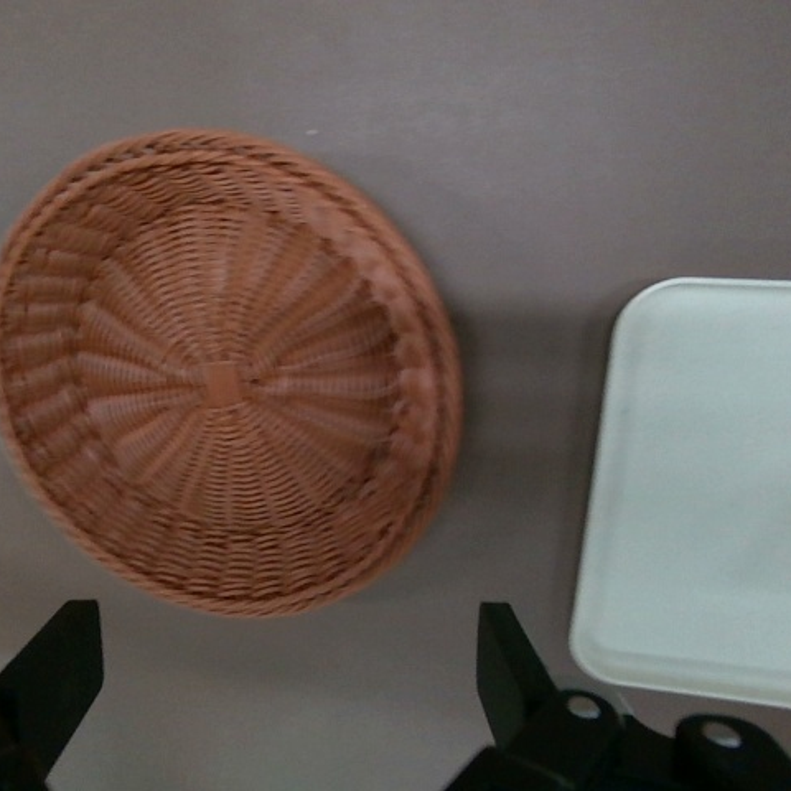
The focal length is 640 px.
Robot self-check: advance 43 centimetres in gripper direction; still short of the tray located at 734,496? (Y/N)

N

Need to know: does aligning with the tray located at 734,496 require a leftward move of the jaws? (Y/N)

N

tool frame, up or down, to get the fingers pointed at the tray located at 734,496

down

